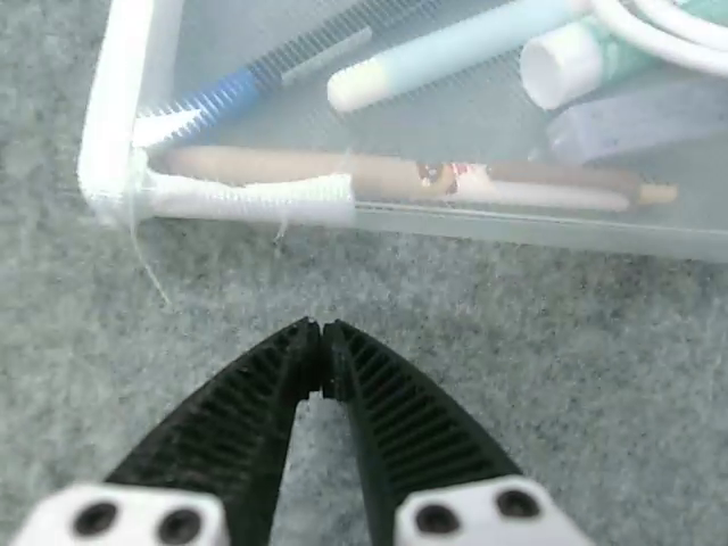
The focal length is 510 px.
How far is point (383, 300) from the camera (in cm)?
14.6
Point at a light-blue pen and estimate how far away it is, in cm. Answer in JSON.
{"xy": [502, 29], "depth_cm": 15.3}
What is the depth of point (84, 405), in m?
0.136
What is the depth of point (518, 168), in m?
0.150
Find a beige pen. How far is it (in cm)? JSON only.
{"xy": [529, 184], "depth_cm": 15.0}
